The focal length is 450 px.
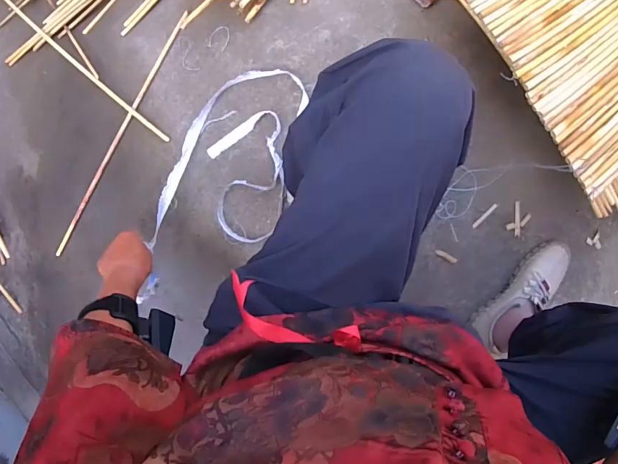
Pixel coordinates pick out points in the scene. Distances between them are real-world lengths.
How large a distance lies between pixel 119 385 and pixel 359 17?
2.264 ft

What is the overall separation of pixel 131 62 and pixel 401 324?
0.67 metres

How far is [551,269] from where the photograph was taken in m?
0.69

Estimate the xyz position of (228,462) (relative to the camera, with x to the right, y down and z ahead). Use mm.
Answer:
(-37, 117, 201)

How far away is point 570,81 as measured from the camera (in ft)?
1.64

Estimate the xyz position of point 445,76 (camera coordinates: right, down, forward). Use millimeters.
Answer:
(109, -117, 322)

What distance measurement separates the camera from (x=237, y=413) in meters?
0.23

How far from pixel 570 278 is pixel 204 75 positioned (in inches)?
30.57

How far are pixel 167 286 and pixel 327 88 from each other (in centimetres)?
53.8

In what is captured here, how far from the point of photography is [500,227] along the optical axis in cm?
74.0

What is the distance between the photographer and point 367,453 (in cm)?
20.7

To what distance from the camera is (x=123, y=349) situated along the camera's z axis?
32.4cm

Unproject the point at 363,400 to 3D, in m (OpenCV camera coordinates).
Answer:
(0.032, 0.095, 0.238)

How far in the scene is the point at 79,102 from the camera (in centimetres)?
74.2

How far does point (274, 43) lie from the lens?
2.379ft

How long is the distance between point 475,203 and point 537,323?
0.25m

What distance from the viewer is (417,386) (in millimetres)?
273

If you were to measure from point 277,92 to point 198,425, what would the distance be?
60.7 cm
